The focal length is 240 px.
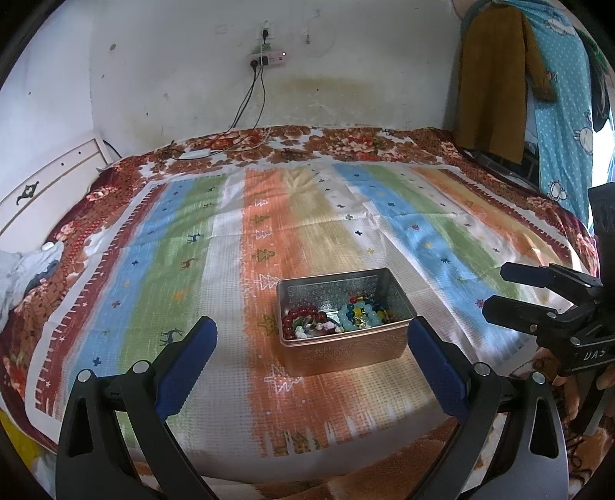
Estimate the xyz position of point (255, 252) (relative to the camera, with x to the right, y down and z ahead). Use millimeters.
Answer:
(-100, -3, 414)

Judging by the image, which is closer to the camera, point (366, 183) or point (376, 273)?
point (376, 273)

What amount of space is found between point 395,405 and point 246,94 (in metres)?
1.21

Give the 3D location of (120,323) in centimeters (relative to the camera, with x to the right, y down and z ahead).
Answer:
(-29.0, 10.6, 25.9)

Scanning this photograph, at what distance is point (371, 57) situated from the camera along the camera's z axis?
0.87 meters

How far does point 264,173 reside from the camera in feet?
2.41

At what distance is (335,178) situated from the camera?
2.292 feet

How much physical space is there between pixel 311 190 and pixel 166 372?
0.61 meters

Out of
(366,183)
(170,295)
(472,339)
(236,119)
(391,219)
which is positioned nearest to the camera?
(472,339)

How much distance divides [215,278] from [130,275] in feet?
0.61

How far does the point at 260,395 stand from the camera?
208 mm

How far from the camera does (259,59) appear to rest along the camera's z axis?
777 millimetres

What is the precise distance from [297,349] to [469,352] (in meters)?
0.23

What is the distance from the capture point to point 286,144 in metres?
0.95

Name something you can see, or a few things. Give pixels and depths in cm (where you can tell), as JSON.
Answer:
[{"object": "copper-coloured metal tin", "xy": [346, 348], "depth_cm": 21.5}, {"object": "white headboard", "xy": [42, 189]}, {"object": "wall power strip", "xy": [267, 60], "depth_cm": 77.6}, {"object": "striped cloth", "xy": [215, 246], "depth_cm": 42.2}, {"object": "dark red bead bracelet", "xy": [304, 312]}, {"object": "floral blanket", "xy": [346, 144], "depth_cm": 97.7}]

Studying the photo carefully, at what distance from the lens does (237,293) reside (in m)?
0.33

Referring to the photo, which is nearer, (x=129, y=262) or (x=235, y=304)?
(x=235, y=304)

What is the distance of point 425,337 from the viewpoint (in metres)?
0.09
